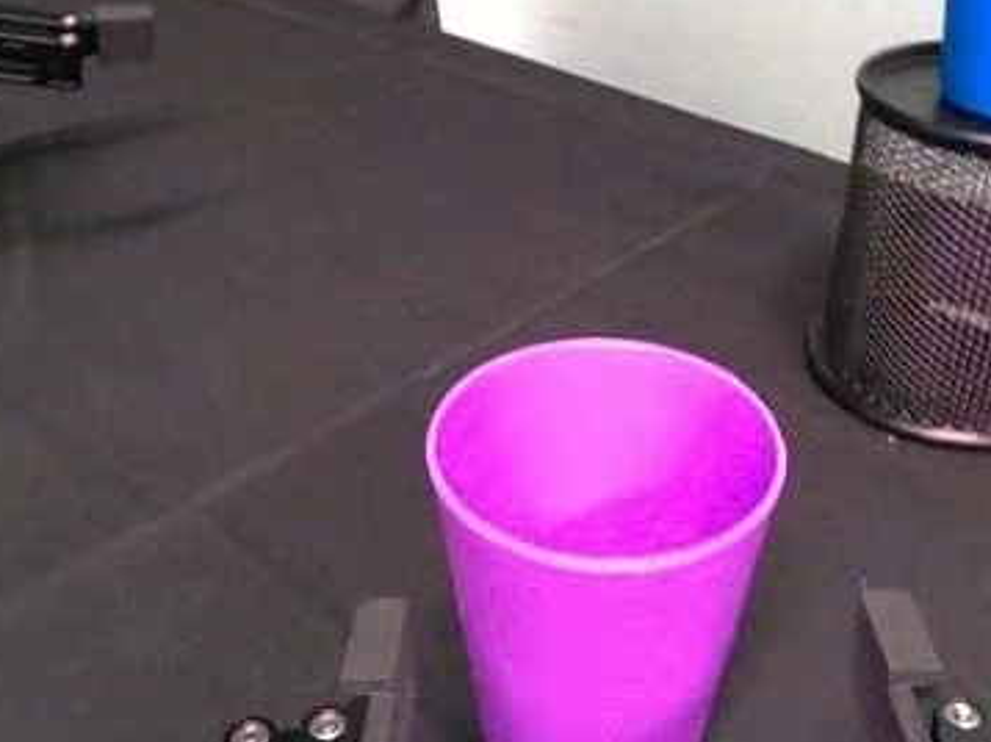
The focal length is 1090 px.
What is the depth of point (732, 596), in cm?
18.5
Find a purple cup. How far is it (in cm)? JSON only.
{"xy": [607, 472], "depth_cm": 23.2}
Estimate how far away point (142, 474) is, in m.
0.30
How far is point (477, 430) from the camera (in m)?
0.21
